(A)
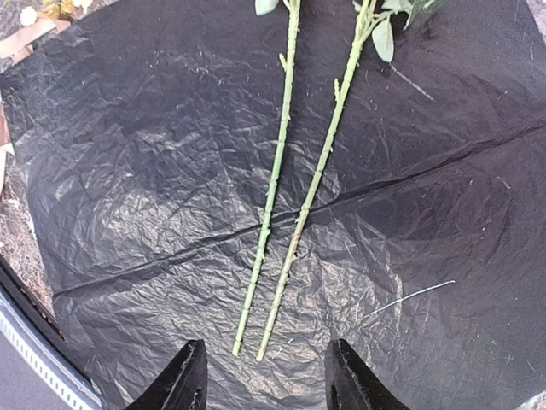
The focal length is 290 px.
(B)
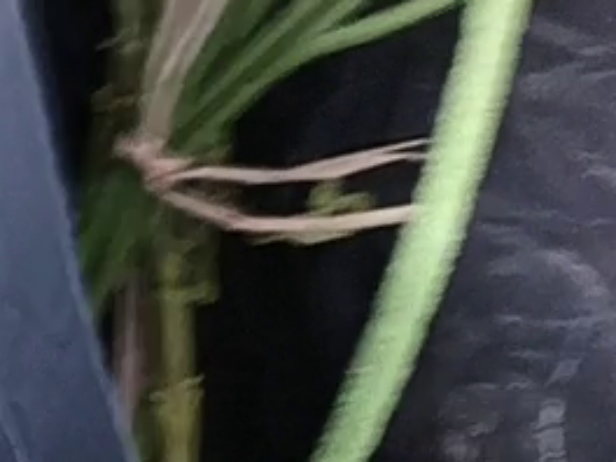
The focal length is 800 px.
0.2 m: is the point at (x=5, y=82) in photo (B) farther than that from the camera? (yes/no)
No.

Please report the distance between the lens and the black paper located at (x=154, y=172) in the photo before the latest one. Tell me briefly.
Approximately 0.221 m.

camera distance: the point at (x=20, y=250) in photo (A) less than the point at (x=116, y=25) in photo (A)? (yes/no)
No.

